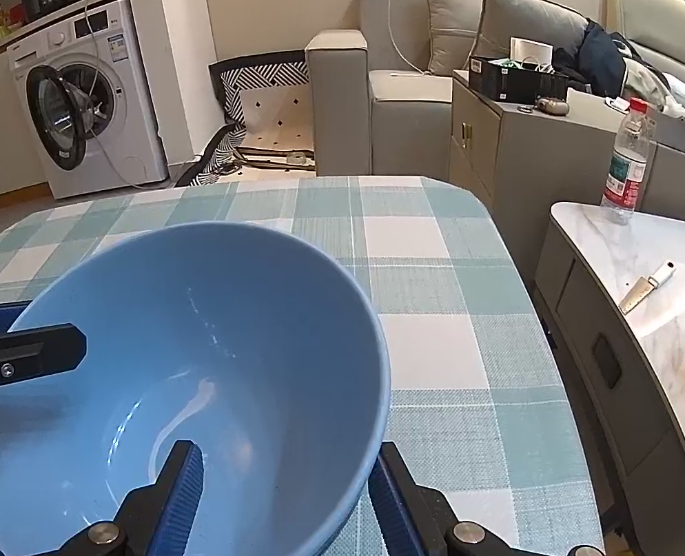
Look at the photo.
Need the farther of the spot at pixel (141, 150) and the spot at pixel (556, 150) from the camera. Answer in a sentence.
Between the spot at pixel (141, 150) and the spot at pixel (556, 150), the one lying at greater depth is the spot at pixel (141, 150).
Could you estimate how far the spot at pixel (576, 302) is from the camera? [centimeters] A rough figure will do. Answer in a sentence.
The distance from the camera to the spot at pixel (576, 302) is 58 cm.
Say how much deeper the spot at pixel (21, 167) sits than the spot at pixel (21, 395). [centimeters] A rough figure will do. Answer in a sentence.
From the camera, the spot at pixel (21, 167) is more distant than the spot at pixel (21, 395) by 150 cm.
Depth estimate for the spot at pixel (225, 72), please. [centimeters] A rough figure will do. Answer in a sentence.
The range from the camera to the spot at pixel (225, 72) is 186 cm.
